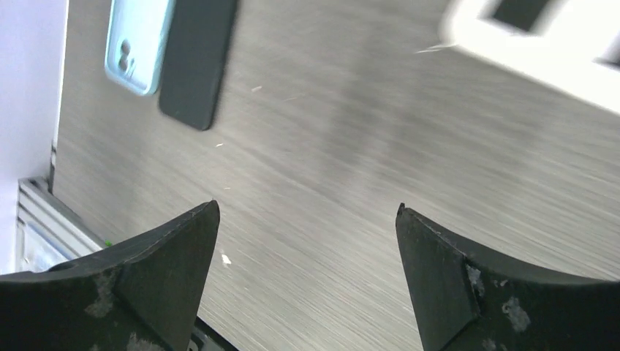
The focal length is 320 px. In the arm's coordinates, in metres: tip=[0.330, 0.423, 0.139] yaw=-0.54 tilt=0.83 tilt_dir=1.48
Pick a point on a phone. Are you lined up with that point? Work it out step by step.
Phone: pixel (203, 18)
Going straight down, the gripper lands at: (372, 175)
Error right in the image ≈ -0.164 m
Error up in the image ≈ 0.141 m
Image right, in the arm's axes = (cos(yaw), sin(yaw)) = (cos(-0.54), sin(-0.54)) = (0.858, -0.514)
Image up, in the arm's axes = (-sin(yaw), cos(yaw)) = (0.514, 0.858)
Move = error right × image right + error up × image up = -0.164 × (0.858, -0.514) + 0.141 × (0.514, 0.858) = (-0.068, 0.205) m
Target = tip + move = (0.330, 0.423) + (-0.068, 0.205) = (0.262, 0.628) m
Distance to move = √((-0.068)² + 0.205²) = 0.216 m
Lined up (within 0.02 m)? 0.216 ≥ 0.02, so no
